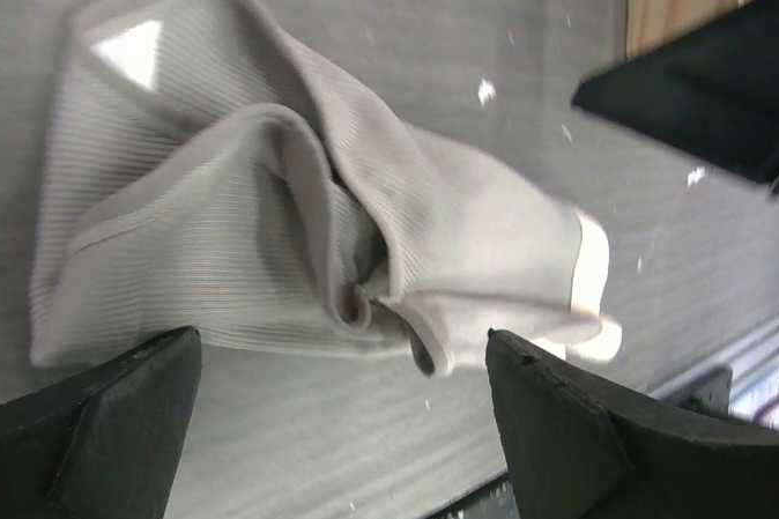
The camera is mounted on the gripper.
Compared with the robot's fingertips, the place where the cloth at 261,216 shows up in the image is higher.
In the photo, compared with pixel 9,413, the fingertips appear higher.
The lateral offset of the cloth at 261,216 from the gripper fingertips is 2.3 cm left.
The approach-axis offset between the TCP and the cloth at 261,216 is 2.8 cm.
